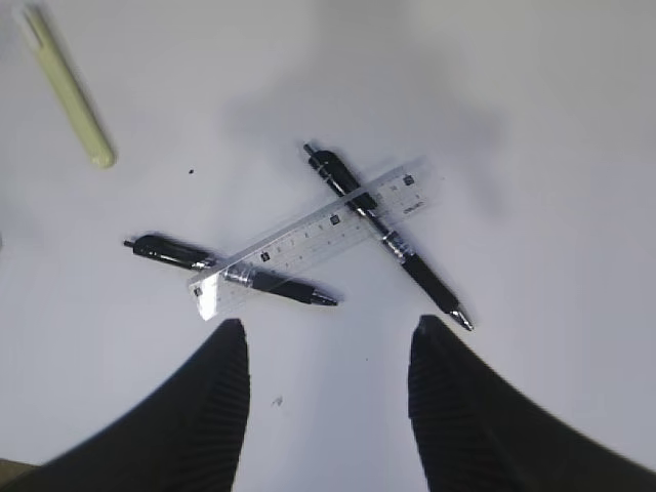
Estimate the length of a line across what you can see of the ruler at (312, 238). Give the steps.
Actual size ≈ 2.8 cm
Endpoints: (302, 218), (323, 259)
Size in pixels = √((323 − 302)² + (259 − 218)²) = 46 px
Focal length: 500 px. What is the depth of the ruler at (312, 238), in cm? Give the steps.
Depth = focal length × actual size ÷ size in pixels = 500 × 2.8 ÷ 46 = 30.4 cm
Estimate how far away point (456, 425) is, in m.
0.09
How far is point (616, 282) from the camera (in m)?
0.28
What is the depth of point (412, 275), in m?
0.29
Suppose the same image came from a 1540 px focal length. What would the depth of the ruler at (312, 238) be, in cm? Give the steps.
Depth = focal length × actual size ÷ size in pixels = 1540 × 2.8 ÷ 46 = 93.7 cm
